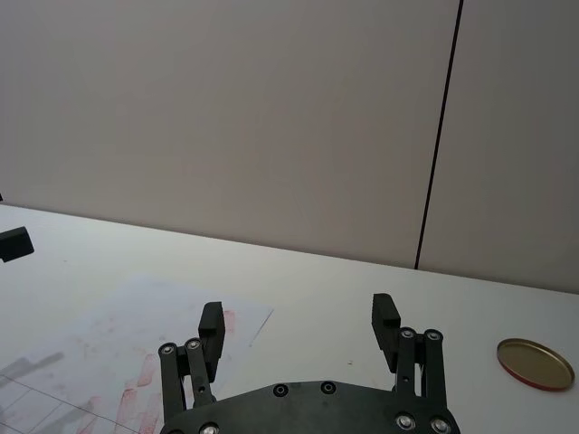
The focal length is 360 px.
At which pixel can you see the lid, and how far away, in centimetres? Not visible? Then just say "N/A".

(x=536, y=363), 35.5 cm

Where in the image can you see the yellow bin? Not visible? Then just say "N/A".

N/A

what's the real distance point (x=197, y=56) to point (x=393, y=94)

Looks like 27.1 cm.

